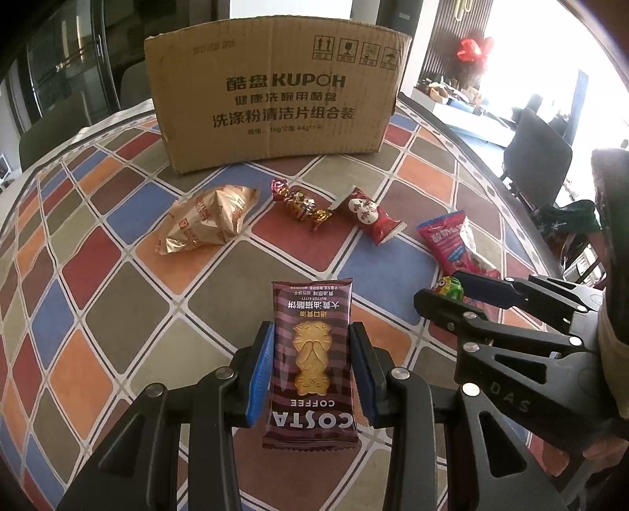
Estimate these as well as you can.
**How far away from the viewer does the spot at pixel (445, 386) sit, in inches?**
I'd say 5.2 in.

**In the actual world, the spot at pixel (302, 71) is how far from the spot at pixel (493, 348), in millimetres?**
They're about 226 mm apart.

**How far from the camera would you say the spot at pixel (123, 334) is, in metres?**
About 0.130 m.

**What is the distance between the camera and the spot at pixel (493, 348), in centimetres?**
Roughly 7.4 cm.

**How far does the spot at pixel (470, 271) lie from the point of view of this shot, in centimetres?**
I'd estimate 16.5 cm.

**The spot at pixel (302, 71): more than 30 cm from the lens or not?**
nope

